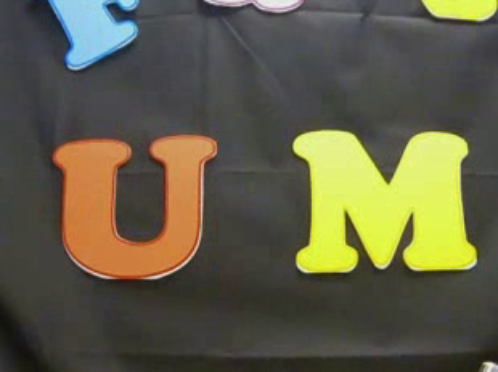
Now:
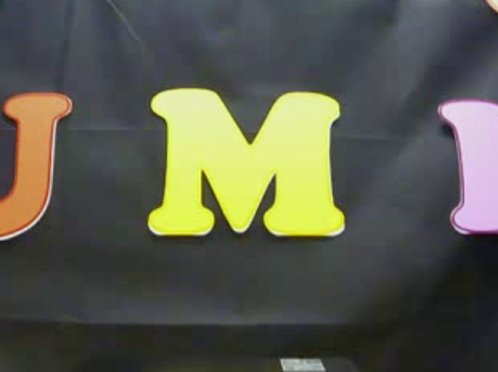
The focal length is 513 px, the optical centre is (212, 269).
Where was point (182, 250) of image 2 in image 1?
[326, 286]
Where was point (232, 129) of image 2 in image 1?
[370, 169]
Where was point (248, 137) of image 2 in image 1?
[385, 176]
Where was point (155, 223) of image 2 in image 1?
[302, 261]
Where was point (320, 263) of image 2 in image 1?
[454, 295]
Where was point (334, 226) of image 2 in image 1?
[468, 261]
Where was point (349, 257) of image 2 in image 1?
[481, 288]
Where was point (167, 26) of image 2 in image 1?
[300, 67]
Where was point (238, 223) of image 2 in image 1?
[380, 260]
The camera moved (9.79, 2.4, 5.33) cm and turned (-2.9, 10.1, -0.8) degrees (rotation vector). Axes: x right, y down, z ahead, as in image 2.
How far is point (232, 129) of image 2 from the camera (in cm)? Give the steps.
In image 1: (370, 169)
Lens distortion: too large to triangulate
Estimated depth ~ 82.3 cm
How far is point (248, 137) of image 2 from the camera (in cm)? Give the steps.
In image 1: (385, 176)
Lens distortion: too large to triangulate
Estimated depth ~ 83.5 cm
